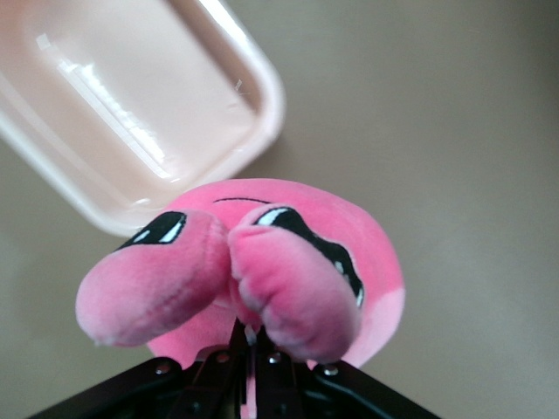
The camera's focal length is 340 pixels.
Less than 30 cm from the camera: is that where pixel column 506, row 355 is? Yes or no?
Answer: No
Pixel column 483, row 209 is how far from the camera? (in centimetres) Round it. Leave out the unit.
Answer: 50
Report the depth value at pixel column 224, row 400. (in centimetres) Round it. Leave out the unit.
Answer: 9
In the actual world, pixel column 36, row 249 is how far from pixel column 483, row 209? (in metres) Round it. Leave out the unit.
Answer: 0.68
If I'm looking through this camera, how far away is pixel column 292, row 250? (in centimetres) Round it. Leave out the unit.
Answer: 12
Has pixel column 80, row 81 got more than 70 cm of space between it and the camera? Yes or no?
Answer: No
